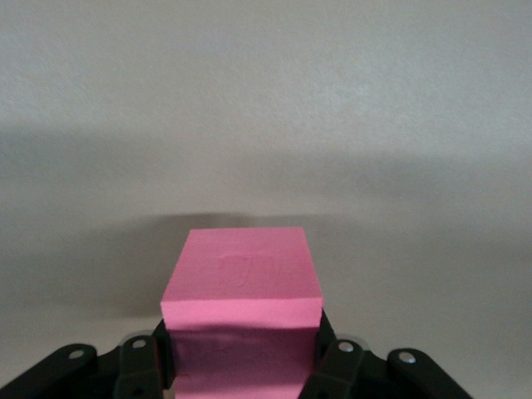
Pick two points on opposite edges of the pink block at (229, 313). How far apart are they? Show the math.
Real size ≈ 5.9 cm
Edge pixels: (162, 313), (321, 313)
Apparent size = 321 − 162 = 159 px
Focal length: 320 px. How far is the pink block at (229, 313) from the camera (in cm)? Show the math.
Depth = focal length × real size / apparent size = 320 × 5.9 / 159 = 11.9 cm
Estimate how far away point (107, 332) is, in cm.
22.5
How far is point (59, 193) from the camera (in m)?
0.198
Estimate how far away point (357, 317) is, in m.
0.267
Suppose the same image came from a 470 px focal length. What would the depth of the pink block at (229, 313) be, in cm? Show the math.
Depth = focal length × real size / apparent size = 470 × 5.9 / 159 = 17.4 cm
